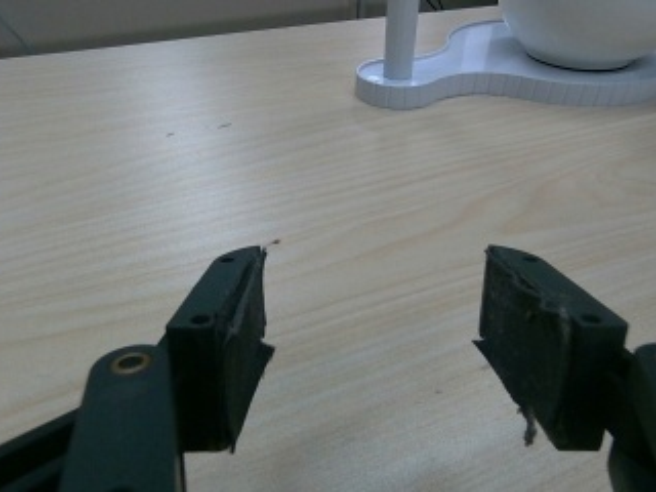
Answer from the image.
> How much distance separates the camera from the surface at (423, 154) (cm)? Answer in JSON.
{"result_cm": 24.9}
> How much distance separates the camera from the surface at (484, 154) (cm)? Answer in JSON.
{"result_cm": 24.8}
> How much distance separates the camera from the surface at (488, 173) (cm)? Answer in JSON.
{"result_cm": 23.3}
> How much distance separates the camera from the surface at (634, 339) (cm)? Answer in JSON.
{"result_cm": 14.7}
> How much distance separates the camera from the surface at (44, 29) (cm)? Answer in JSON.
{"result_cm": 122.9}
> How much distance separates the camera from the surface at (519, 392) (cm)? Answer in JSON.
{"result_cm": 8.6}
